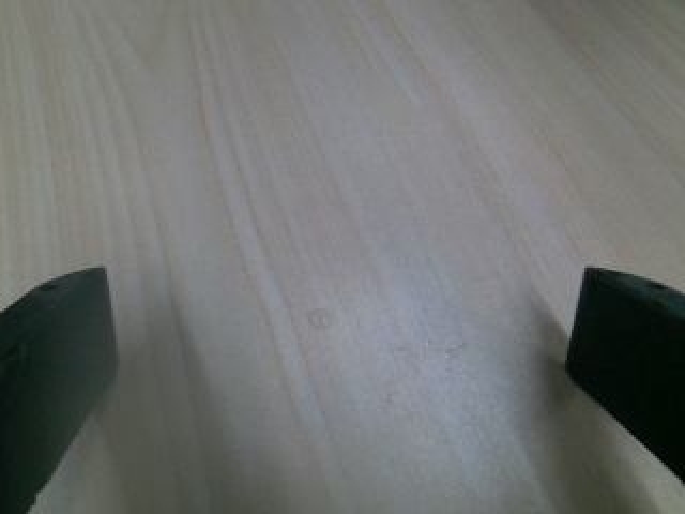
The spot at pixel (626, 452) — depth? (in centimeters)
Looks like 9.3 cm.

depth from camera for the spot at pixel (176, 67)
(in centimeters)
13.1 cm, roughly.

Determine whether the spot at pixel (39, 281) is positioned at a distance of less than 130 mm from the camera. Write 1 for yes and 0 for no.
1

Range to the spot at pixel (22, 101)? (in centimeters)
Close to 12.2 cm.

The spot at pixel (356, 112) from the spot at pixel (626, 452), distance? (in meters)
Best guess: 0.098 m.

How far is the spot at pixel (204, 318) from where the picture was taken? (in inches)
Roughly 3.8 in from the viewpoint.

